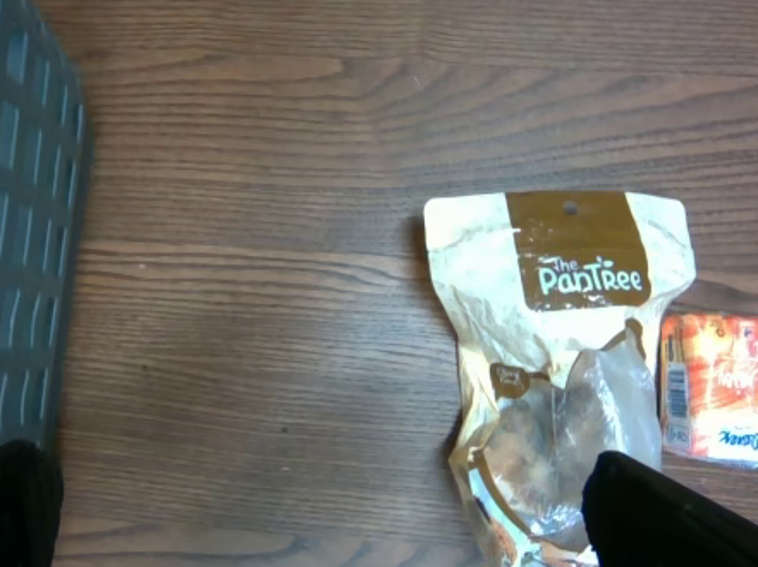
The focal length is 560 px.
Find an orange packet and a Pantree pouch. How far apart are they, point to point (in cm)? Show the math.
Orange packet: pixel (721, 373), depth ≈ 29.1 cm
Pantree pouch: pixel (561, 267), depth ≈ 28.1 cm
Offset in the image plane ≈ 10.5 cm
Depth offset = 29.1 − 28.1 = 1.0 cm
Distance = √(offset in the image plane² + depth offset²) = √(10.5² + 1.0²) = 10.5 cm
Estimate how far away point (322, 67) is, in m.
0.346
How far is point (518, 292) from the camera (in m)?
0.279
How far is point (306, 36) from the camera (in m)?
0.349
